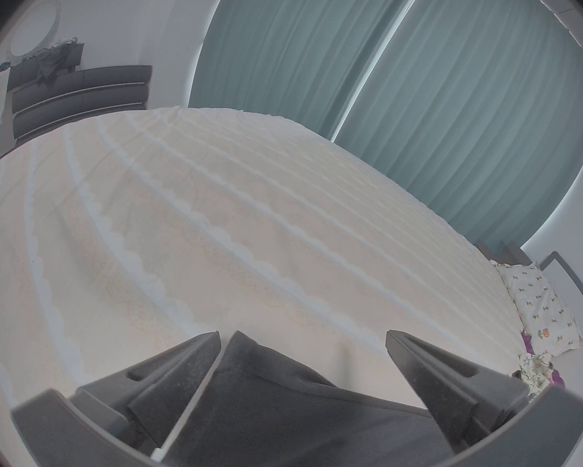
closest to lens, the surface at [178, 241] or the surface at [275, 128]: surface at [178, 241]
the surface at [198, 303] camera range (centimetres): 11.6
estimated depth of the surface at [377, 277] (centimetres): 21.4
